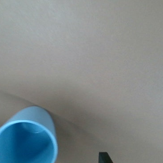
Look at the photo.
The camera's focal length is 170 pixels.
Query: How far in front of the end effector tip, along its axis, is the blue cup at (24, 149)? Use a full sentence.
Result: Measured along the approach axis, the fingertips are short of the blue cup at (24, 149) by 3.5 in.
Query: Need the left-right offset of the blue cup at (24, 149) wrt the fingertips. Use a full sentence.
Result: The horizontal offset in the image from the tool tip to the blue cup at (24, 149) is 1.6 in left.
